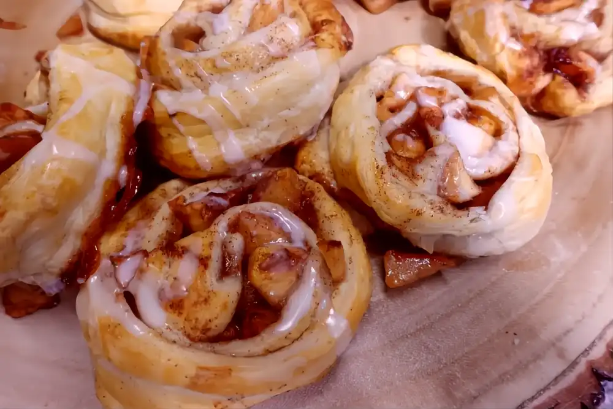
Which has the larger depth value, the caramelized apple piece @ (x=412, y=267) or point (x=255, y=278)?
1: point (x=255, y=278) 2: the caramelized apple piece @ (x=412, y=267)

2

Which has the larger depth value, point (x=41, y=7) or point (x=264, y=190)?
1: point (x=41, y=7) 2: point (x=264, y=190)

1

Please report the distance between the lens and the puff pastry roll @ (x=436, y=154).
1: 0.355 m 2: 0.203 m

2

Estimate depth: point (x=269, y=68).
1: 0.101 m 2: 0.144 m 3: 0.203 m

3

